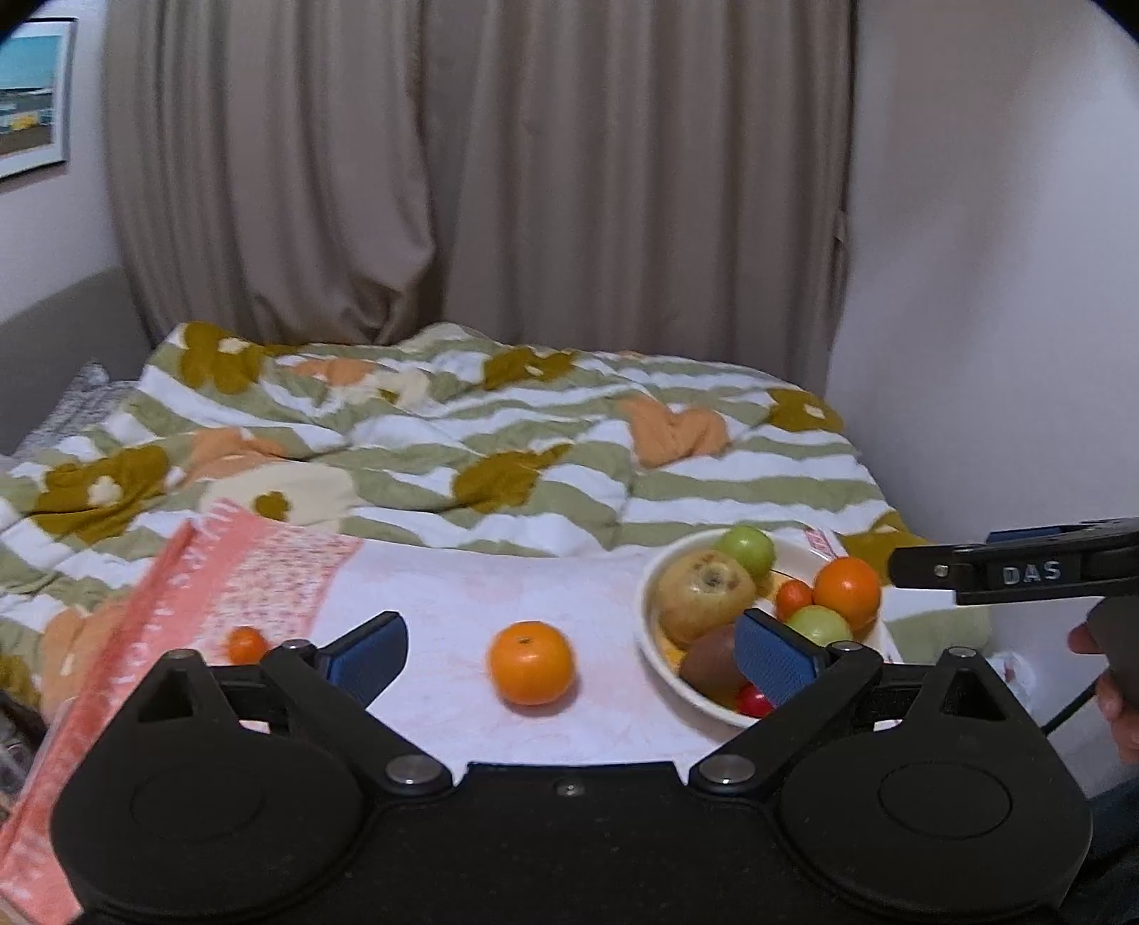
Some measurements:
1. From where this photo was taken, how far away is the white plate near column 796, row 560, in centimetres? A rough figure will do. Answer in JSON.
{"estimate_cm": 44}
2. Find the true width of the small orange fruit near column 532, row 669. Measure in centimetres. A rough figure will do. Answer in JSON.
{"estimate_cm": 6}
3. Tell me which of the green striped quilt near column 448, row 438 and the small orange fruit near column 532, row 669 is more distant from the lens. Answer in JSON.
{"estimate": "green striped quilt"}
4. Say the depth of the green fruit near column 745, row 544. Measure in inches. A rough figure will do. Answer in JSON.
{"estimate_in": 16}
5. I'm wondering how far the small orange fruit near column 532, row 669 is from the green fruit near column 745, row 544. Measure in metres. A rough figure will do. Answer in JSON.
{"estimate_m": 0.20}
